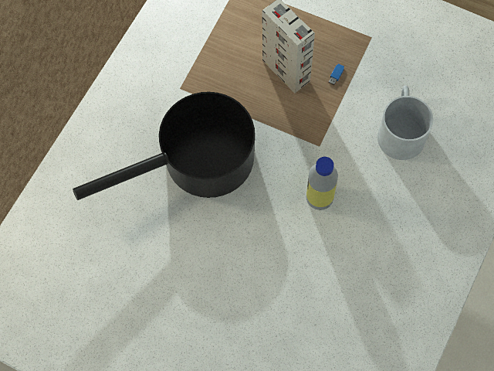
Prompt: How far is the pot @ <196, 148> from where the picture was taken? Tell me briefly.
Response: Roughly 5.4 ft.

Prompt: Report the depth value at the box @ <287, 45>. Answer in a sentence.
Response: That's 5.2 ft.

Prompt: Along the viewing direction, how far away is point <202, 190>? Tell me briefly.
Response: Maybe 5.2 ft.

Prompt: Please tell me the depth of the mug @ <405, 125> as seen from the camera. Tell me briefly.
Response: Estimated at 5.5 ft.

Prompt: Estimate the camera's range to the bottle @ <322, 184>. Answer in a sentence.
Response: It's about 4.9 ft away.

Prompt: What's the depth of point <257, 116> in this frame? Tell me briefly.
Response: 5.5 ft.

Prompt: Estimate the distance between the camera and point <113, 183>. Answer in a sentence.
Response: Point <113, 183> sits about 5.0 ft away.

